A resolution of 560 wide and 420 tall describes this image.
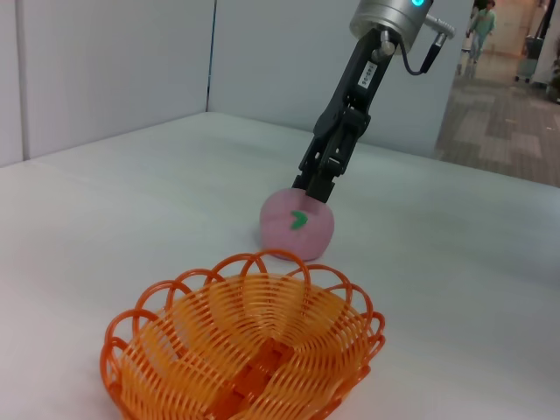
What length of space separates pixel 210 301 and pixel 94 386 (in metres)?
0.075

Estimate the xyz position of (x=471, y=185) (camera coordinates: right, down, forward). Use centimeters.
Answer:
(25.2, -3.5, 68.6)

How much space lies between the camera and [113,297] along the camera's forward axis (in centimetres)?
35.1

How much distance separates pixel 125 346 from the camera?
10.05 inches

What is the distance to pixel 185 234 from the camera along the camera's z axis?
45.2cm

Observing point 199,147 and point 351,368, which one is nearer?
point 351,368

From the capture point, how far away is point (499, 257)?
490 millimetres

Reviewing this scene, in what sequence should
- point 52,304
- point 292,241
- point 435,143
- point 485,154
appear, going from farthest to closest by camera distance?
point 485,154, point 435,143, point 292,241, point 52,304

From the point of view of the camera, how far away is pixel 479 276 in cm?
45.1

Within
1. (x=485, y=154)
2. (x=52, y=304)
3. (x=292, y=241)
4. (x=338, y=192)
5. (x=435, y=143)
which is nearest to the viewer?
(x=52, y=304)

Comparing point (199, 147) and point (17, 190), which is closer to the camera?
point (17, 190)

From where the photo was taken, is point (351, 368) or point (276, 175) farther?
point (276, 175)

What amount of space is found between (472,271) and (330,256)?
0.400 ft

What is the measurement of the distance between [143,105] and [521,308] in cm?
52.8

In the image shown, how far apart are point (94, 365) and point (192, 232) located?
0.181m

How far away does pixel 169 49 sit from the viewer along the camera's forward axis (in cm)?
74.5

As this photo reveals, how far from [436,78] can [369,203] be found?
0.292 m

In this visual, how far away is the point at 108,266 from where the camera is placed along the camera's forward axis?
0.387 metres

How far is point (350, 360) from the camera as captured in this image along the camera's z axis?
29.2 centimetres

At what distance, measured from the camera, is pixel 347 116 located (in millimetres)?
401

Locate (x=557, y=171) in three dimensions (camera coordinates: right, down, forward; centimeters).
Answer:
(118.0, -16.8, 224.2)

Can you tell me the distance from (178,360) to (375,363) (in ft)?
0.392

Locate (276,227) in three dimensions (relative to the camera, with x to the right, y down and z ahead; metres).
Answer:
(0.001, 0.012, 0.426)
